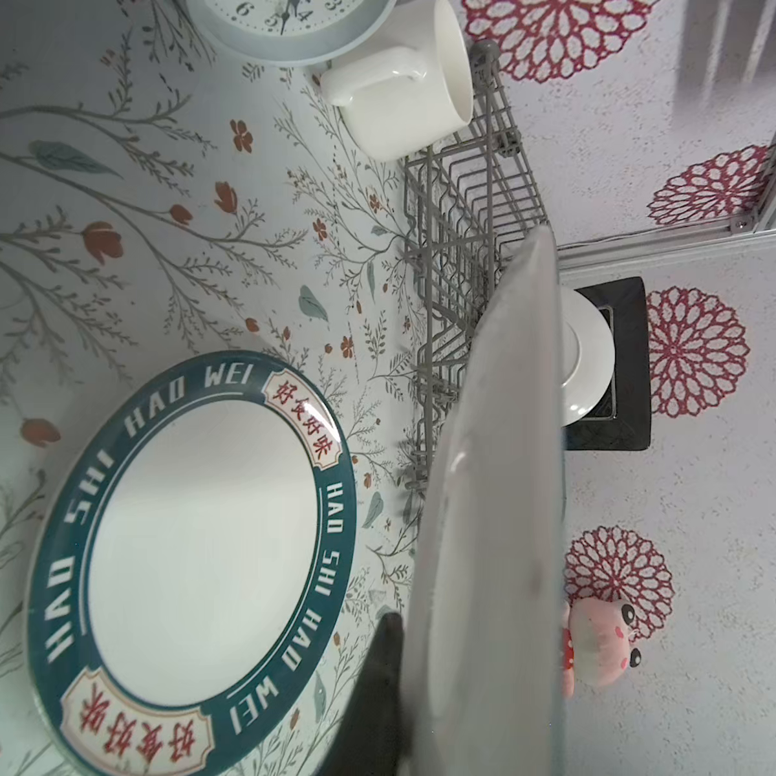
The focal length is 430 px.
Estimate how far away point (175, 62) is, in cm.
20.0
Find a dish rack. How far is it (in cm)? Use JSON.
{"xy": [478, 189], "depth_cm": 56.5}
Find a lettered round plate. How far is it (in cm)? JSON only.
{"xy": [190, 575], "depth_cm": 18.9}
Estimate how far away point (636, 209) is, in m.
0.649
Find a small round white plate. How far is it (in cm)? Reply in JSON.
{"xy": [586, 332], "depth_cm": 53.2}
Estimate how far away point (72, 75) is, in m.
0.162
